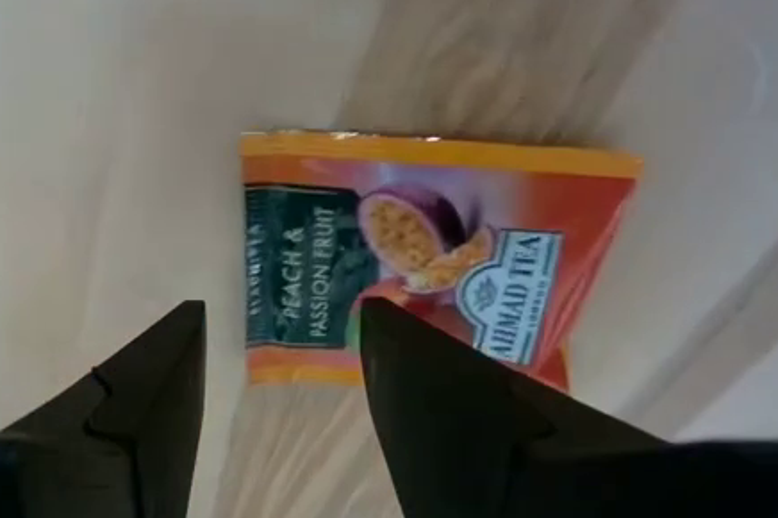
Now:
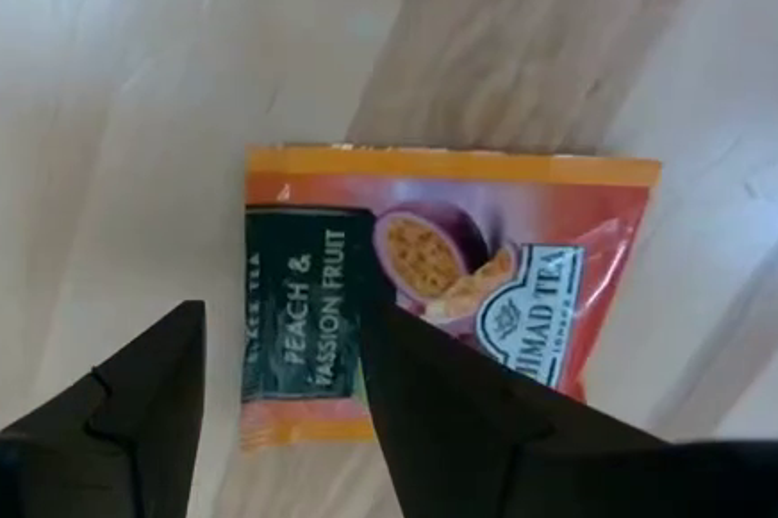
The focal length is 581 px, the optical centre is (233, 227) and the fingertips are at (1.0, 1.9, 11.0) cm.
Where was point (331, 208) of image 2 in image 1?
[319, 188]
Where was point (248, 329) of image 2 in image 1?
[250, 288]
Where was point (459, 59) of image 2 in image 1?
[443, 53]
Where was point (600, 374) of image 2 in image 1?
[579, 347]
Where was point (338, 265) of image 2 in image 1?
[327, 237]
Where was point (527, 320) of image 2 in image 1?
[503, 297]
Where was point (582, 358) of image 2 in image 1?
[559, 333]
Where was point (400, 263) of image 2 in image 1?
[382, 239]
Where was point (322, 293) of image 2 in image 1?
[313, 261]
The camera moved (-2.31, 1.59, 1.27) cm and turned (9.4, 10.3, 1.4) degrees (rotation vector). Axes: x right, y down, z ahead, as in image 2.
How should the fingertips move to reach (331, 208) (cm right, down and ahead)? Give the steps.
Same point in image 1: (319, 188)
Lens distortion: small
Without the rotation = (319, 188) rotated by (-9.4, -10.3, -1.4) degrees = (214, 283)
Disparity in x = 214 - 331 = -117 px
Pixels from centre = 214 - 233 = -19 px
Depth = (focal length * move right - pixels from centre * move ahead) / disparity = (581 * (-2.31) - (-19) * 1.27) / (-117) = (-1342.11 - (-24.13)) / (-117) = -1317.98 / (-117) = 11.3 cm
Right of the camera = (x - centre x) * depth / focal length = (331 - 233) * 11.3 / 581 = 1.9 cm
Down from the camera = (y - centre y) * depth / focal length = (208 - 227) * 11.3 / 581 = -0.4 cm
Offset = (right, down, depth) - fingertips = (1.9, -0.4, 11.3) - (1.0, 1.9, 11.0) = (0.9, -2.3, 0.3) cm
Between the fingers? no
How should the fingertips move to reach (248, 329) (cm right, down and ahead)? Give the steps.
Same point in image 1: (250, 288)
Lens distortion: small
Without the rotation = (250, 288) rotated by (-9.4, -10.3, -1.4) degrees = (146, 389)
Disparity in x = 146 - 248 = -102 px
Pixels from centre = 146 - 233 = -87 px
Depth = (focal length * move right - pixels from centre * move ahead) / disparity = (581 * (-2.31) - (-87) * 1.27) / (-102) = (-1342.11 - (-110.49)) / (-102) = -1231.62 / (-102) = 12.1 cm
Right of the camera = (x - centre x) * depth / focal length = (248 - 233) * 12.1 / 581 = 0.3 cm
Down from the camera = (y - centre y) * depth / focal length = (329 - 227) * 12.1 / 581 = 2.1 cm
Offset = (right, down, depth) - fingertips = (0.3, 2.1, 12.1) - (1.0, 1.9, 11.0) = (-0.7, 0.2, 1.1) cm
Between the fingers? maybe
